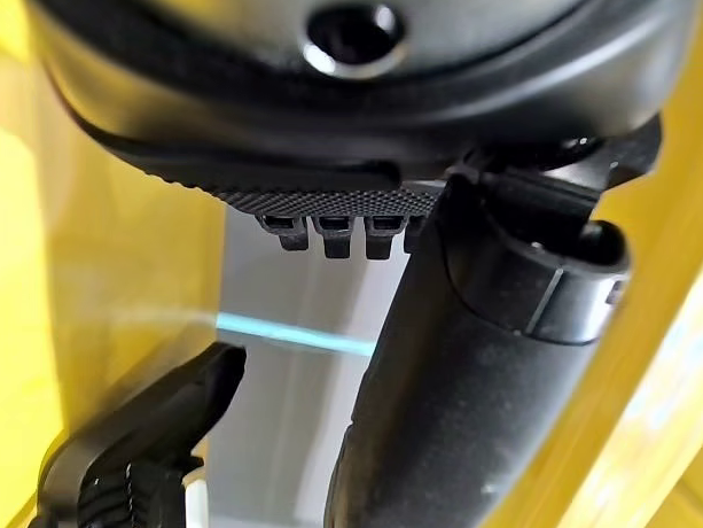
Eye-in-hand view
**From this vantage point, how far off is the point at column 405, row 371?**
About 7.1 cm

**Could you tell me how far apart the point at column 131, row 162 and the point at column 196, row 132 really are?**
About 1.7 cm

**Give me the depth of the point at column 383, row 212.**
About 10.2 cm

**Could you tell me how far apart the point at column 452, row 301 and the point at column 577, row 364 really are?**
About 2.6 cm

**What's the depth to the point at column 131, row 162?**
About 6.6 cm

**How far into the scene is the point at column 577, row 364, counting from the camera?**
About 6.2 cm

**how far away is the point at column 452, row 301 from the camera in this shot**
About 6.2 cm

